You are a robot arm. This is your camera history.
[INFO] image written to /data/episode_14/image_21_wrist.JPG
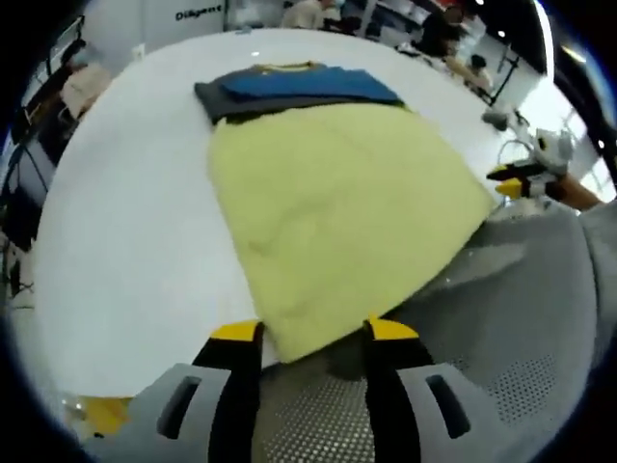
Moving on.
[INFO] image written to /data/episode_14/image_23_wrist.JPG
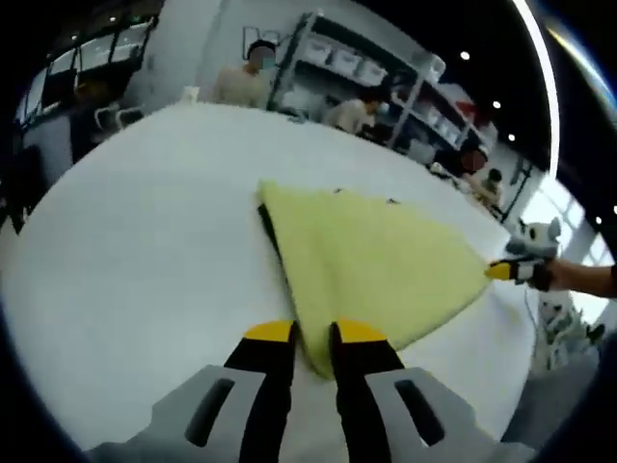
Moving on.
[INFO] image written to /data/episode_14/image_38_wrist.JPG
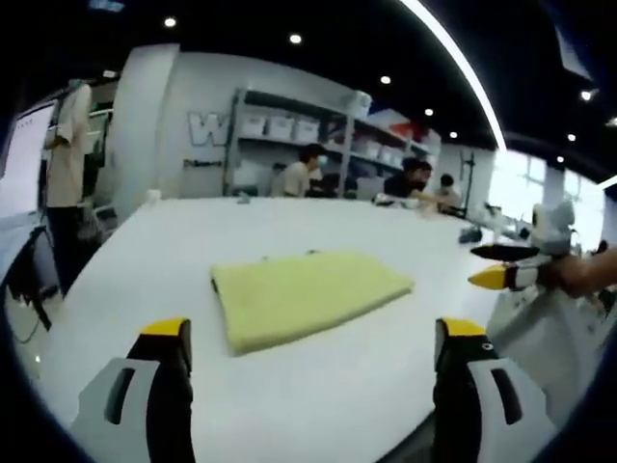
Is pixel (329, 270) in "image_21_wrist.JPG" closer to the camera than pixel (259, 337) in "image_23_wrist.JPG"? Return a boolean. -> false
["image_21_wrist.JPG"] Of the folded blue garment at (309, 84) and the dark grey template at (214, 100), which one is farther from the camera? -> folded blue garment
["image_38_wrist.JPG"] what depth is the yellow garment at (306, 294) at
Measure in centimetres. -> 33.7
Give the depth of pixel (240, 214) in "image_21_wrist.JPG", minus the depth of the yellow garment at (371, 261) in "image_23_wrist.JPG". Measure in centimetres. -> -3.4
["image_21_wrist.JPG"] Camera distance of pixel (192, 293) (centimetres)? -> 12.4
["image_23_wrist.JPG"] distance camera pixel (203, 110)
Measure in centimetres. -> 54.7
